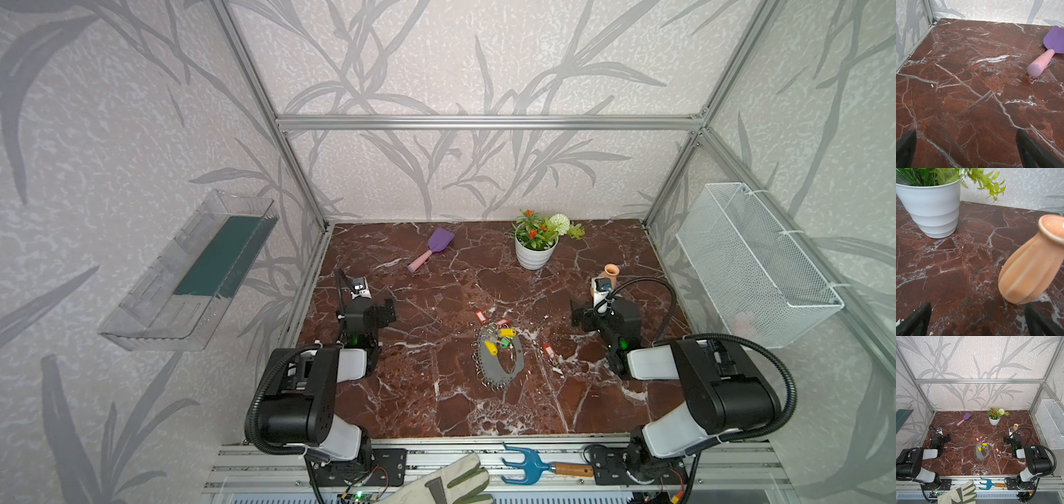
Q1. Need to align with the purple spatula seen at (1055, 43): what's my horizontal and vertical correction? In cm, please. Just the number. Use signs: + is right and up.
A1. [23.3, 4.7]

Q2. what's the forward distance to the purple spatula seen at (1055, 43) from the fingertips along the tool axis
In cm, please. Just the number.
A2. 20.4

